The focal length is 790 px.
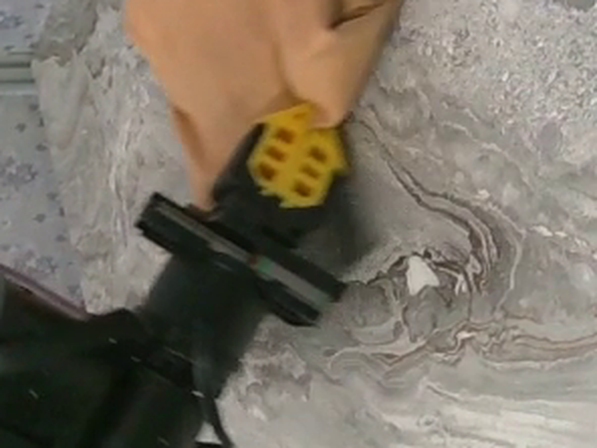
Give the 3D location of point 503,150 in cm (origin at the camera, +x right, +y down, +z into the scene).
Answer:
(8.1, -2.9, 32.4)

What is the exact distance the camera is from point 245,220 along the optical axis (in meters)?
0.362

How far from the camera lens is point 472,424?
1.157ft

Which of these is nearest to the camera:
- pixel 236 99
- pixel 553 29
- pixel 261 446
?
pixel 553 29

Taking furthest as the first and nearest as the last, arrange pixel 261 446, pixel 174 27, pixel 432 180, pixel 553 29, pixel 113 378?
pixel 261 446 → pixel 174 27 → pixel 432 180 → pixel 113 378 → pixel 553 29

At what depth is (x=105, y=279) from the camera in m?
0.761

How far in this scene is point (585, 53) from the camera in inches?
11.33

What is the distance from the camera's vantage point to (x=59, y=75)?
80.7 centimetres

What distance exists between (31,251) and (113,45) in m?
0.319

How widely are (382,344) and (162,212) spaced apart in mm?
133

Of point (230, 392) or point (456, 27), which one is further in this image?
point (230, 392)

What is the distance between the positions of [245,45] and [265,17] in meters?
0.027

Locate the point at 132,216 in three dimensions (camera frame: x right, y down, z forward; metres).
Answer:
(-0.145, -0.006, 0.677)

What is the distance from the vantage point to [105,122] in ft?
2.326

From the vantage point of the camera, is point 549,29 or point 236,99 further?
point 236,99

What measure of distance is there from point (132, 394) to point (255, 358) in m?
0.191

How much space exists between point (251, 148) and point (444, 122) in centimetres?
9.0

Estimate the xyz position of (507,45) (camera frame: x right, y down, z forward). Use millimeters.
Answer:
(81, -69, 318)

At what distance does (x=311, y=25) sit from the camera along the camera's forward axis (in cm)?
36.7

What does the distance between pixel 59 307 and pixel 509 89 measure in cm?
20.2

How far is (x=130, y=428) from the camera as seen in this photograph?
0.330 metres

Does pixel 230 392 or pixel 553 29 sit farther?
pixel 230 392

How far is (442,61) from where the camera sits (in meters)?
0.347
